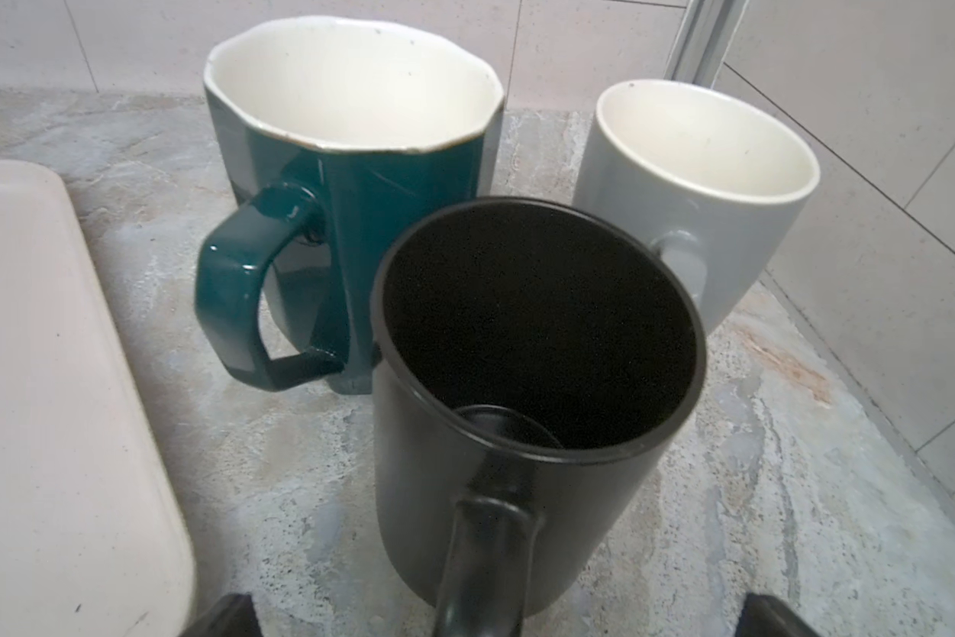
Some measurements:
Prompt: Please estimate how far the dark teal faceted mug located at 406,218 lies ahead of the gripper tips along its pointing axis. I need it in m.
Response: 0.075 meters

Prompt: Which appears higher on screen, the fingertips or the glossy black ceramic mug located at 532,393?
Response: The glossy black ceramic mug located at 532,393

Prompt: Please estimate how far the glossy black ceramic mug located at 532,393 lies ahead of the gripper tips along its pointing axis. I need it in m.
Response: 0.106 meters

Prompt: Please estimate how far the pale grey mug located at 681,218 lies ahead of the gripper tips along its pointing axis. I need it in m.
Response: 0.099 meters

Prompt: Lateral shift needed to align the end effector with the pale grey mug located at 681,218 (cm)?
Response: Right: 6.3 centimeters

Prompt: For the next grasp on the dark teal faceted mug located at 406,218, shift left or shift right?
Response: Left

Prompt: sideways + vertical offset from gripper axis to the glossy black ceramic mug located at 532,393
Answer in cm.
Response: Right: 1.8 centimeters, down: 2.2 centimeters

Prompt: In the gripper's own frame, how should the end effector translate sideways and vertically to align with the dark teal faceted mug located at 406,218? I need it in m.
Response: Left: 0.021 meters, up: 0.051 meters

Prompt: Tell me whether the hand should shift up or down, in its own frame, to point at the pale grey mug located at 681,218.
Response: Up

